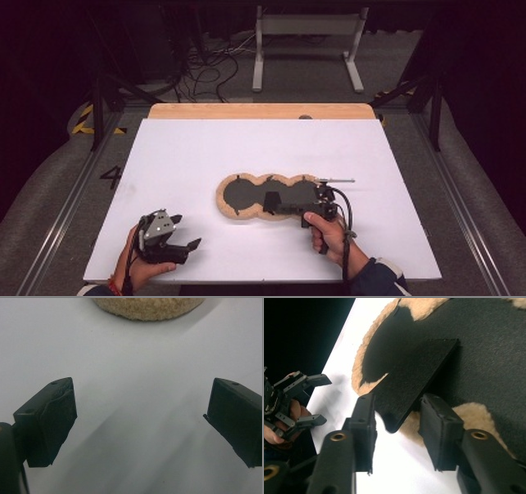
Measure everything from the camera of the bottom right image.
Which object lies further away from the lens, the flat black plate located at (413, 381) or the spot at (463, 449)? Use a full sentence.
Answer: Depth comparison of the flat black plate located at (413, 381) and the spot at (463, 449): the farther is the flat black plate located at (413, 381).
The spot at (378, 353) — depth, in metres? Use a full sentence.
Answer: The distance between the lens and the spot at (378, 353) is 0.206 metres.
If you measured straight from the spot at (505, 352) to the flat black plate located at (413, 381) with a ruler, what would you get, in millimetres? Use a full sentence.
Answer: The flat black plate located at (413, 381) lies at a distance from the spot at (505, 352) of about 56 millimetres.
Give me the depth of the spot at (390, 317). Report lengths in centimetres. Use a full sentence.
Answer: The distance between the lens and the spot at (390, 317) is 20.9 centimetres.
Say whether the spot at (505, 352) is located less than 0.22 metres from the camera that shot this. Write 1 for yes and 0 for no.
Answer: 1
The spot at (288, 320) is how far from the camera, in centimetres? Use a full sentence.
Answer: Looking through the camera, the spot at (288, 320) is about 89.2 centimetres away.
